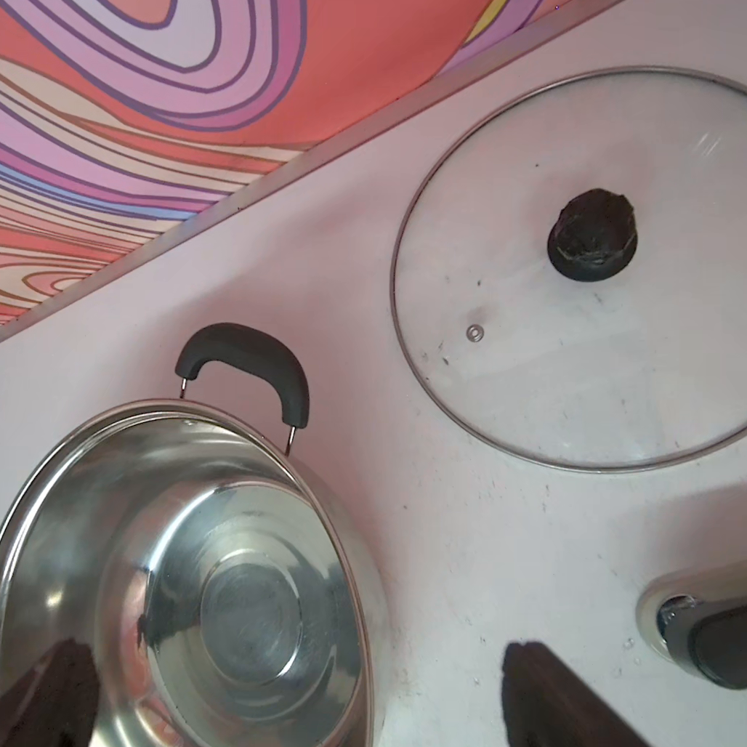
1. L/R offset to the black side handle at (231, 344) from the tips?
Should be 4.5 cm left.
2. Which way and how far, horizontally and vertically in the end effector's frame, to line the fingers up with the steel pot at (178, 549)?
It's 10.8 cm left and 18.9 cm down.
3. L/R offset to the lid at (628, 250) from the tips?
Should be 17.6 cm right.
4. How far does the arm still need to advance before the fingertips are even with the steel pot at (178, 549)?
Estimated 23.2 cm.
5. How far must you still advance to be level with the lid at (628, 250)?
Around 21.7 cm forward.
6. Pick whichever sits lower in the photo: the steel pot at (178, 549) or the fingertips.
The fingertips are lower in the photo.
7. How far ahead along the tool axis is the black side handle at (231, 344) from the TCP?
Roughly 18.2 cm.
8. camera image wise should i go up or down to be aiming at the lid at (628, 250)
I'd say up.
